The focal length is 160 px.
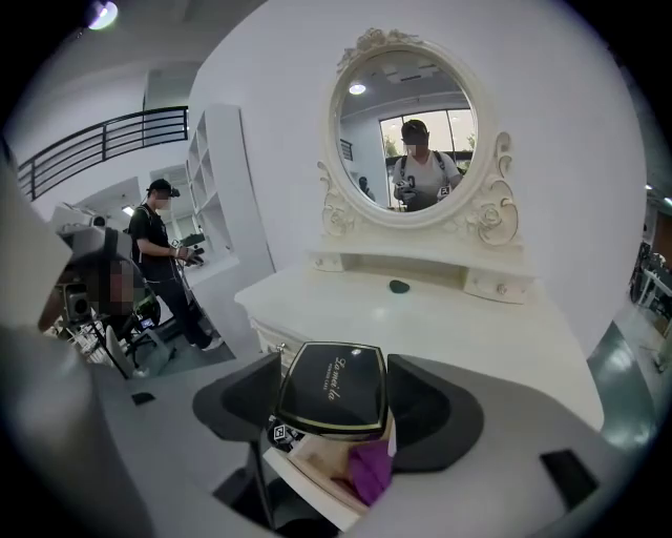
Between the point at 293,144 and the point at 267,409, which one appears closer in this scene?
the point at 267,409

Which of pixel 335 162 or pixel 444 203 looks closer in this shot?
pixel 444 203

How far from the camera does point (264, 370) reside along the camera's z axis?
7.1cm

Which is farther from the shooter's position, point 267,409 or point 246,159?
point 246,159

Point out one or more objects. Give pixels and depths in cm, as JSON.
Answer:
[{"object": "black makeup compact", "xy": [334, 384], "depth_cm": 8.5}]

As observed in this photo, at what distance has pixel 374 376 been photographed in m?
0.09

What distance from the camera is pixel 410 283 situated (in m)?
0.44

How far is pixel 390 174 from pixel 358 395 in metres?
0.59

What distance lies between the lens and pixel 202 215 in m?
1.24

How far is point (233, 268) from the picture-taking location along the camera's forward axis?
38.43 inches

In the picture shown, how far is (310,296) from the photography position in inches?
18.19

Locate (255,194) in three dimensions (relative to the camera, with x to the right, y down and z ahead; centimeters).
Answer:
(-56.0, -57.1, 100.1)

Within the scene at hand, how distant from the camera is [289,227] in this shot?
90.6 centimetres

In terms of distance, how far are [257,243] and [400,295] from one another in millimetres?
1045

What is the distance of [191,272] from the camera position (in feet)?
3.49

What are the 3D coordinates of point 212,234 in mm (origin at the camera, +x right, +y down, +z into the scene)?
(-1179, -386, 1302)

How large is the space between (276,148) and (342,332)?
3.128 ft

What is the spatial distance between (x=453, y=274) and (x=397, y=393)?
1.648 feet
